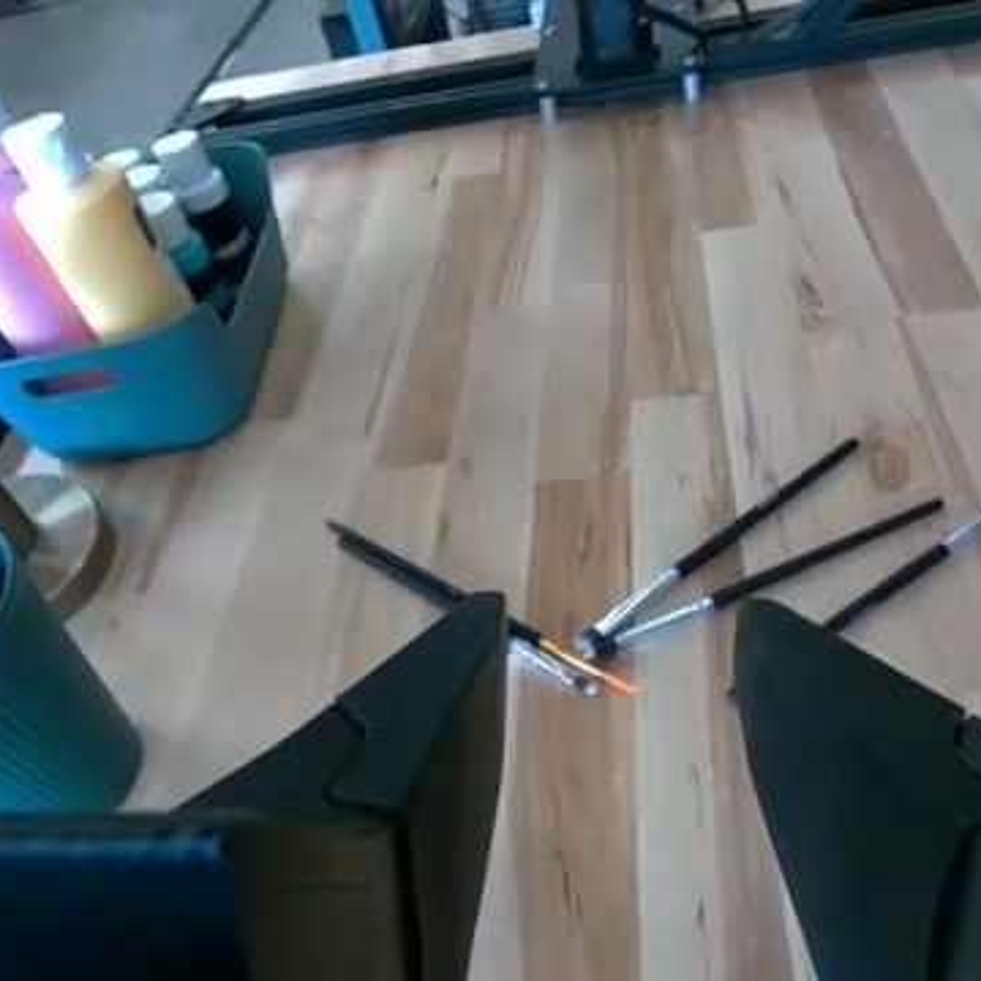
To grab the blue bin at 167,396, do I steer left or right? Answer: left
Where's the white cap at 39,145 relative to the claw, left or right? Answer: left
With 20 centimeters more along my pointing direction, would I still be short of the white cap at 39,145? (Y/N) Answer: Y
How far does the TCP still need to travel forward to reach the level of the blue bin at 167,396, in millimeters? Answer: 329 millimeters
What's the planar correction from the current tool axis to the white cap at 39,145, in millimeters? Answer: 225 millimeters to the left, then 69 millimeters up
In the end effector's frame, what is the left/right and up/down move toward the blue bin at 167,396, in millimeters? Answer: 198 millimeters to the left, then 46 millimeters down
